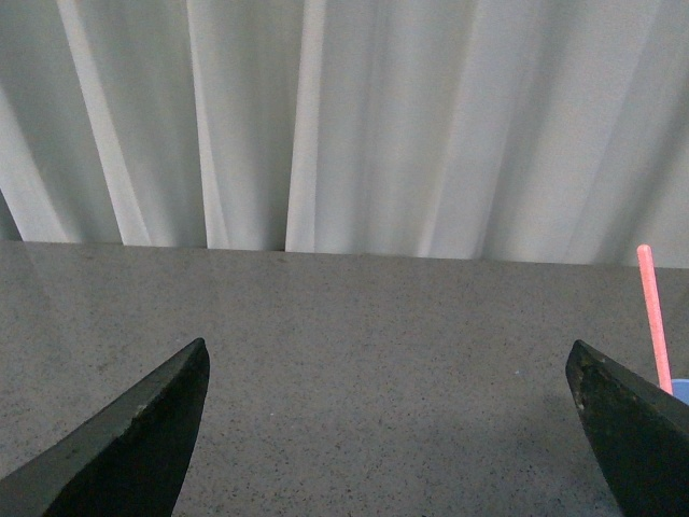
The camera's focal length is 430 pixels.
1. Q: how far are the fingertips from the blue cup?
33.2 cm
